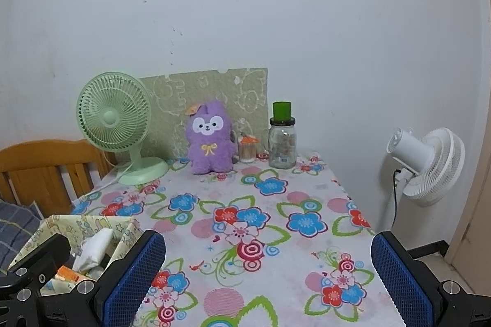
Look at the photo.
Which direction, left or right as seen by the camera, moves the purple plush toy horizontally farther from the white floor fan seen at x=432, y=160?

left

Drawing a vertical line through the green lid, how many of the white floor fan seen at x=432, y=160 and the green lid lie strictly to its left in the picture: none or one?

none

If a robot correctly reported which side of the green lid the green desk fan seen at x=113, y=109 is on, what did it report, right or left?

left

